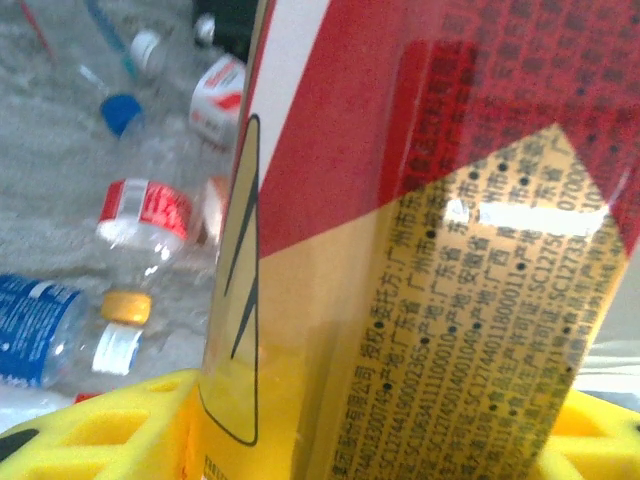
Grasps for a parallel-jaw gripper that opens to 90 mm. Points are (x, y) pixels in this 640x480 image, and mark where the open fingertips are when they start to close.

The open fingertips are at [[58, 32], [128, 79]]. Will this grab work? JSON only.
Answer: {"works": false, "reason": "finger_hits_object"}

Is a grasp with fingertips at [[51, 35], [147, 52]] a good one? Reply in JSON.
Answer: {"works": false, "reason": "finger_hits_object"}

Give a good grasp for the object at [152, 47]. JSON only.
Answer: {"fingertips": [[108, 43], [180, 90]]}

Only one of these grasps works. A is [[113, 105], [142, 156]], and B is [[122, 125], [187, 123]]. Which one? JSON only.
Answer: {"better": "A", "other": "finger_hits_object"}

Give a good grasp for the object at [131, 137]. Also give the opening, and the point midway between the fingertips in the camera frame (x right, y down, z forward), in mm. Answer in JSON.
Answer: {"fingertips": [[91, 132], [159, 128]], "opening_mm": 54, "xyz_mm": [-171, -95, 335]}

